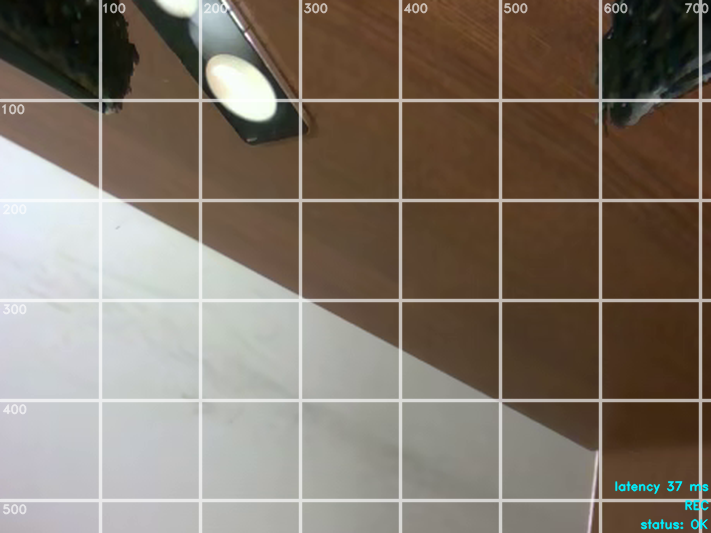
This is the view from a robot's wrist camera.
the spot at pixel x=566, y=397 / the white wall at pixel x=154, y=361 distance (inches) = 18.8
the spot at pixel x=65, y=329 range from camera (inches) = 21.2
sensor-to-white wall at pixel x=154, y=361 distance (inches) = 21.9
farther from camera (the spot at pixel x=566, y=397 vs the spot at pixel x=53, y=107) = spot at pixel x=566, y=397
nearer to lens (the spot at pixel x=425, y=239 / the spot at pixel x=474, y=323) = spot at pixel x=425, y=239
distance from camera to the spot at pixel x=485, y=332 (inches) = 21.1
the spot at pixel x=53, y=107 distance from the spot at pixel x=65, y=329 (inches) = 9.0
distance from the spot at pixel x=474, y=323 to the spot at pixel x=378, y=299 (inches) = 4.3
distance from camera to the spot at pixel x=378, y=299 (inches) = 22.4
